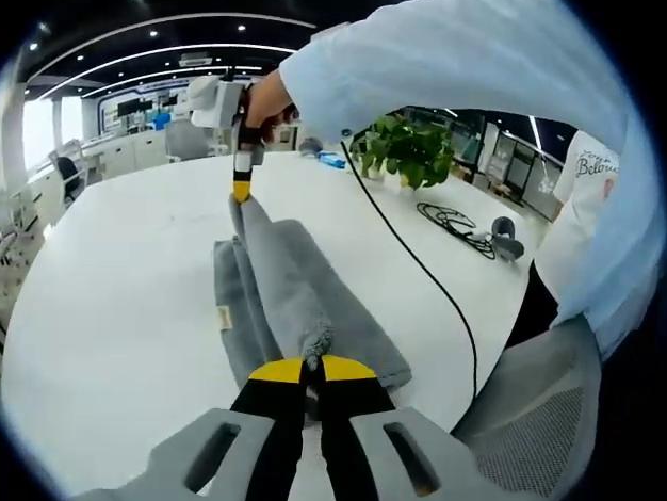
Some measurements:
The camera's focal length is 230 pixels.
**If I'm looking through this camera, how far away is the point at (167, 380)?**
Approximately 6.6 in.

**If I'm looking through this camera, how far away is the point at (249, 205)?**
Approximately 11.4 in.

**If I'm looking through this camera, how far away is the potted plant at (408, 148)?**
Approximately 26.3 in.

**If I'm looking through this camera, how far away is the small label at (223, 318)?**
Approximately 10.1 in.

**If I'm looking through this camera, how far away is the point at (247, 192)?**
Approximately 11.7 in.

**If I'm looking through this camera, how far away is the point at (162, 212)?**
Approximately 17.3 in.

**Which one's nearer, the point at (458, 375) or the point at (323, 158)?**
It's the point at (458, 375).

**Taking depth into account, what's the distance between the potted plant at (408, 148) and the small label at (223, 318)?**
The distance is about 27.8 in.

